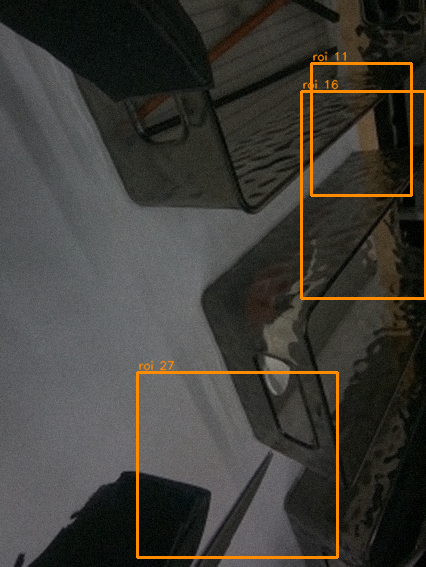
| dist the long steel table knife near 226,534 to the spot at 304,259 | 21.9 cm |
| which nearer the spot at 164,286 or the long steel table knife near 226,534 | the spot at 164,286 |
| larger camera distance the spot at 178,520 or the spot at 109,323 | the spot at 109,323 |
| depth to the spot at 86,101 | 17.2 cm |
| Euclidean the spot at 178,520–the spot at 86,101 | 16.9 cm |
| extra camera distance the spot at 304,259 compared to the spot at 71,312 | 5.6 cm |
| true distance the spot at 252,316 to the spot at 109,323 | 8.0 cm |
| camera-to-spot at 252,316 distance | 22.5 cm |
